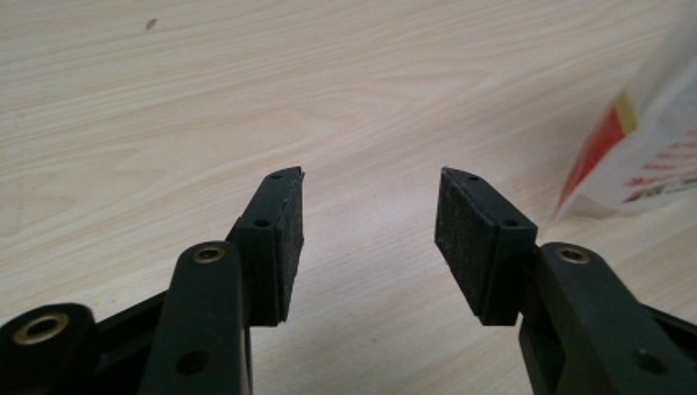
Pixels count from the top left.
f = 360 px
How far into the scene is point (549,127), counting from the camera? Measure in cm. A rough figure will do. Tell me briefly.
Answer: Point (549,127) is at a depth of 20 cm.
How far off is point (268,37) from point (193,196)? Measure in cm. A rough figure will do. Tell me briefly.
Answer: The distance from point (193,196) to point (268,37) is 13 cm.
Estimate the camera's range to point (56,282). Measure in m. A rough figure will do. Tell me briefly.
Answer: Point (56,282) appears at a camera distance of 0.14 m.
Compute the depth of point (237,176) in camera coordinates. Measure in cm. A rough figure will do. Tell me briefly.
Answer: In camera coordinates, point (237,176) has a depth of 18 cm.
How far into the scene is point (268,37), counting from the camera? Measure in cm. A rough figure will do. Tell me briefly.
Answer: The estimated depth of point (268,37) from the camera is 24 cm.
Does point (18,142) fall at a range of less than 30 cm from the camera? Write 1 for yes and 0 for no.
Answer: 1
